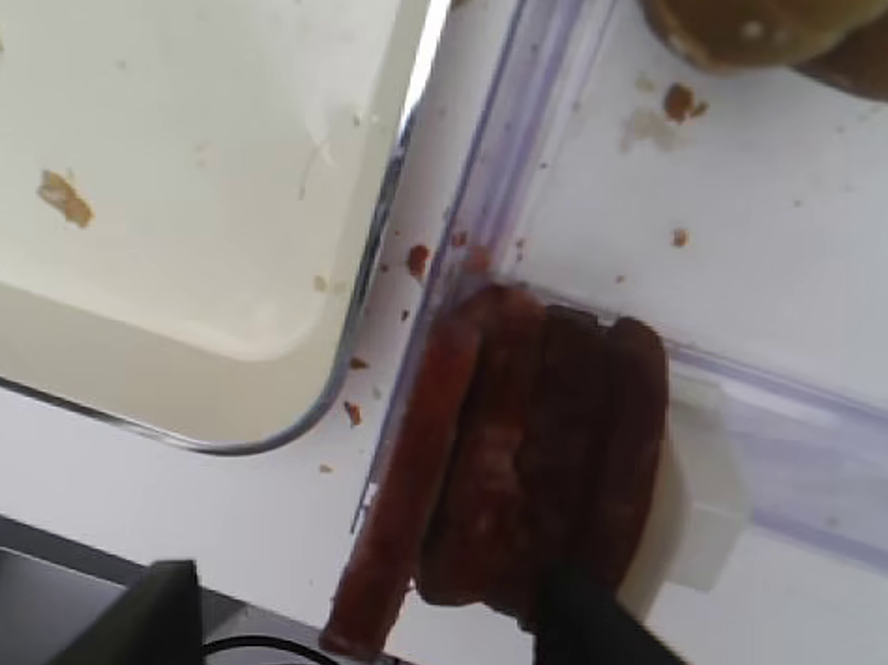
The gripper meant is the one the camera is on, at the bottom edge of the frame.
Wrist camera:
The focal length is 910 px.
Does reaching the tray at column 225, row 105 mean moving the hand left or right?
left
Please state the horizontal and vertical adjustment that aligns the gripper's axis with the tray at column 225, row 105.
left by 2.8 cm and up by 5.8 cm
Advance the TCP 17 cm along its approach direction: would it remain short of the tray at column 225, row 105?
no
